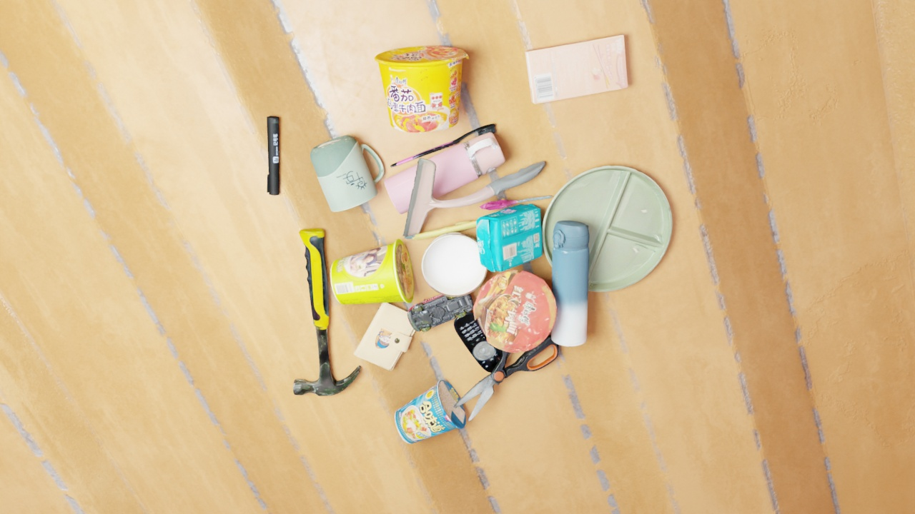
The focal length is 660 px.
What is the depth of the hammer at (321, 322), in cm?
118.6
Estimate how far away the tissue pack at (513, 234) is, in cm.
111.0
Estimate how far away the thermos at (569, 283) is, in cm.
113.2
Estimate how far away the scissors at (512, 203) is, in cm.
111.6
